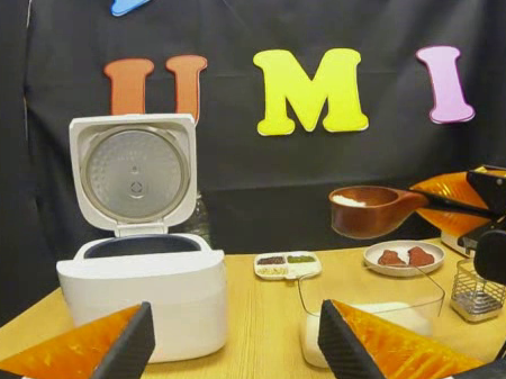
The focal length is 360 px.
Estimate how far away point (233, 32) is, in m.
1.029
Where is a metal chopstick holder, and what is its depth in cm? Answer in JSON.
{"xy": [478, 294], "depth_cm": 46.0}
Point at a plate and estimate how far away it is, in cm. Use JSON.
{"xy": [403, 258], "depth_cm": 73.2}
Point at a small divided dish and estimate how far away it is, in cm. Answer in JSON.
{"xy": [287, 264], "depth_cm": 78.0}
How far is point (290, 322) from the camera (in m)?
0.533
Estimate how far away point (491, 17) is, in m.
0.937
